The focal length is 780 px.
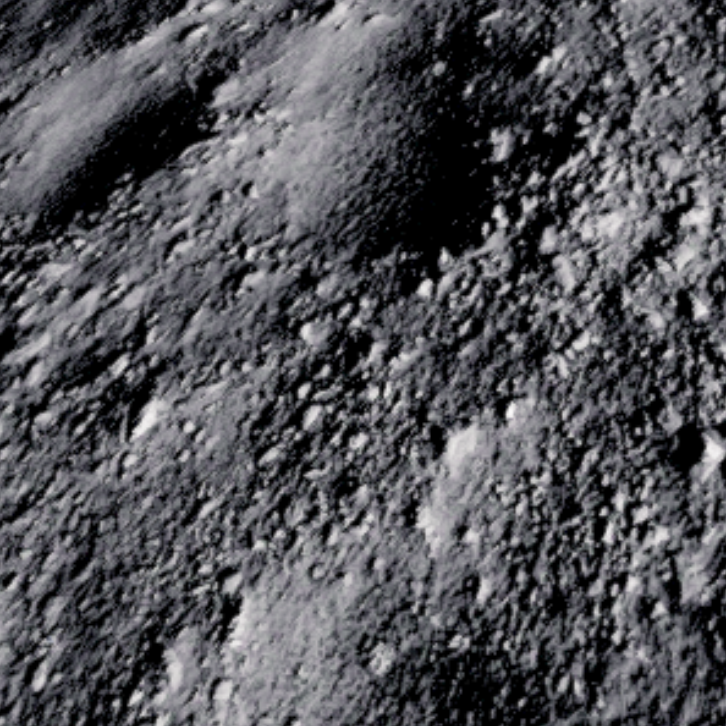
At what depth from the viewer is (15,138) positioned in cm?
271

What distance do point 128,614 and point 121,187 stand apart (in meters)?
1.28

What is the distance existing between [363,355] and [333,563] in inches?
17.6

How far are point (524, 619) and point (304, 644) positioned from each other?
0.39 meters

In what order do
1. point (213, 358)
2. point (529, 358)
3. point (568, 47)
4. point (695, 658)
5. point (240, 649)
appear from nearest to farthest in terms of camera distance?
point (695, 658)
point (240, 649)
point (529, 358)
point (213, 358)
point (568, 47)

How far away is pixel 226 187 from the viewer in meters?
2.20

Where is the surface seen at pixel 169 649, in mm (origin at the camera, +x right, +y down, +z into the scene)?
(-333, 499, 1532)

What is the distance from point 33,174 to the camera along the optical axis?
8.37 feet

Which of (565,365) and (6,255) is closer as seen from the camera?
(565,365)

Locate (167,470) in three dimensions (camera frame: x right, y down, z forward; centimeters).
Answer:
(-40, 21, 175)

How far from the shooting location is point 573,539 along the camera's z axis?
4.52 feet

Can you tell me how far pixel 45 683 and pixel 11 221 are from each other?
1.41m

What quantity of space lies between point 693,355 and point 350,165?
1056 mm

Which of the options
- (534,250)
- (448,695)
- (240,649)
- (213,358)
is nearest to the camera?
(448,695)

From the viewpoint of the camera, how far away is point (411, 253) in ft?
6.07

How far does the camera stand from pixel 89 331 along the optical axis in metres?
2.06

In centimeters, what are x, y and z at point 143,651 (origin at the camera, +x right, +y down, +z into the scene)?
(-38, 51, 155)

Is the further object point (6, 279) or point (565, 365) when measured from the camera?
point (6, 279)

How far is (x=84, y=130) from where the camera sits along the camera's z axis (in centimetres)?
260

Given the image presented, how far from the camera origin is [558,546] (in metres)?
1.38

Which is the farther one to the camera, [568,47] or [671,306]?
[568,47]

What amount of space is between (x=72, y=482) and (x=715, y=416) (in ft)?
4.39

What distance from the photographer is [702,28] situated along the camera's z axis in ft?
6.38
